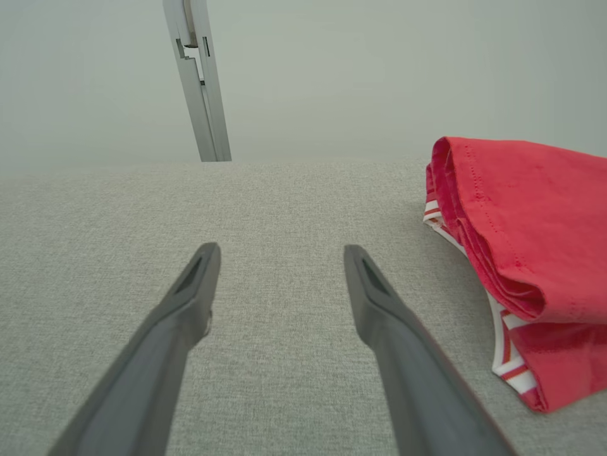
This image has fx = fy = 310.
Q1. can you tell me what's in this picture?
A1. a gripper with two dark grey fingers is over a pale grey surface, with a folded red cloth with white striped trim on the right and a metal post against a plain wall behind.

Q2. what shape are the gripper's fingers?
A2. long and narrowing toward the tips

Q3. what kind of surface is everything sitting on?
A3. it's a flat, light grey surface with a fine speckled or woven look.

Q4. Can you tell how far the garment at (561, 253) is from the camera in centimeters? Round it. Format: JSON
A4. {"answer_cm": 19}

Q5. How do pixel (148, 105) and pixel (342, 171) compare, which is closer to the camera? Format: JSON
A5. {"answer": "pixel (342, 171)"}

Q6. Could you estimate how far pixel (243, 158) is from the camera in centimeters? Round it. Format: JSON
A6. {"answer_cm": 74}

